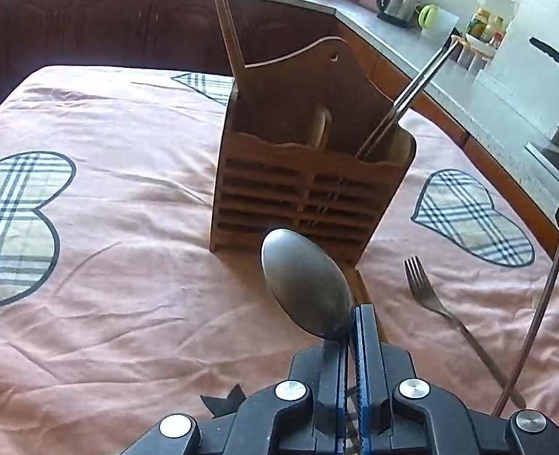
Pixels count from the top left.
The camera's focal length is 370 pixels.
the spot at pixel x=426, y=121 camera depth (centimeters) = 72
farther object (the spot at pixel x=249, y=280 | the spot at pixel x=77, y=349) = spot at pixel x=249, y=280
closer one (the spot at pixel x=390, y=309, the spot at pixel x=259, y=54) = spot at pixel x=390, y=309
